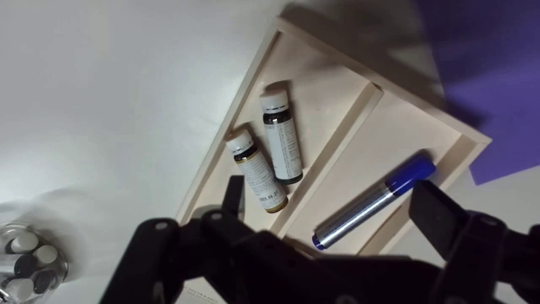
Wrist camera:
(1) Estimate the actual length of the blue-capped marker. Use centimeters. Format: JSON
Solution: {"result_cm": 12.9}
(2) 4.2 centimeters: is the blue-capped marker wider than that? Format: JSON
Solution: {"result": false}
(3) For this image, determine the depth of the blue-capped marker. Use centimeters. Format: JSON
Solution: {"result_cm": 25.1}
